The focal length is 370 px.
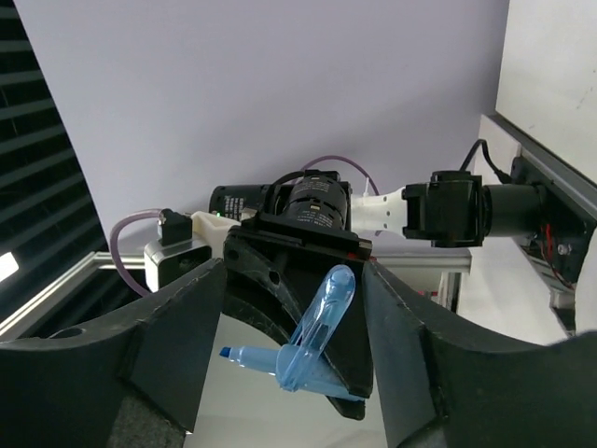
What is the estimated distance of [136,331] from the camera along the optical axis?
0.08 m

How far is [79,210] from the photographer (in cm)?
236.7

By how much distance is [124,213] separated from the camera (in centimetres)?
89.1

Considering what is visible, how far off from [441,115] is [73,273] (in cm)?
86.3

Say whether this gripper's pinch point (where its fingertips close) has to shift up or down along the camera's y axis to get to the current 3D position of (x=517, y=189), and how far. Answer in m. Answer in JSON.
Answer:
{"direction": "up", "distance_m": 0.054}

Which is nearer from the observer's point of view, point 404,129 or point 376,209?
point 376,209

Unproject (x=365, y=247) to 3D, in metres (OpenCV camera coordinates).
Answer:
(0.037, 0.017, 0.233)

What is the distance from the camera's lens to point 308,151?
0.74m

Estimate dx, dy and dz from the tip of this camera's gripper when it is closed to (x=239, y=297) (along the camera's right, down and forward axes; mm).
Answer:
(-40, 32, 98)

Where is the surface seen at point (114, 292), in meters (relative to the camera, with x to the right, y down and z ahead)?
(-1.442, 0.533, 2.723)

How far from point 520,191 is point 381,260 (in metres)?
0.42

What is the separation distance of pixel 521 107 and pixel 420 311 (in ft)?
1.68

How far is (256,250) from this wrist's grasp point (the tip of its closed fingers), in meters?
0.08

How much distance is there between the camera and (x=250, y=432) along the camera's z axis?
2796 mm

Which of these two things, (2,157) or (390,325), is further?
(2,157)

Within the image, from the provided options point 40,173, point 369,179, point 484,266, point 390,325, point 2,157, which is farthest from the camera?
point 40,173

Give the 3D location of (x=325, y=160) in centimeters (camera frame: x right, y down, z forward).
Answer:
(3.7, -12.3, 73.4)

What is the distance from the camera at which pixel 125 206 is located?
2.891ft

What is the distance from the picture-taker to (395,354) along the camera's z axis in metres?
0.10

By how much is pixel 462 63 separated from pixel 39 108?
226.5cm

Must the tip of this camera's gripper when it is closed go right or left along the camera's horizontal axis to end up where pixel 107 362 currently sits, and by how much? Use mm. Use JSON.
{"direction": "left", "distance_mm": 29}

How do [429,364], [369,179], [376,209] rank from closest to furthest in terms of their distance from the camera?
1. [429,364]
2. [376,209]
3. [369,179]

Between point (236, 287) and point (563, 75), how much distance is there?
15.60 inches

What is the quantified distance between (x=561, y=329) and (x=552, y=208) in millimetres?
131

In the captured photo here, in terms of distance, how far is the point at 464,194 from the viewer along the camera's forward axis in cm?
39.4

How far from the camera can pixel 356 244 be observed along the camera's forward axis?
23.6cm
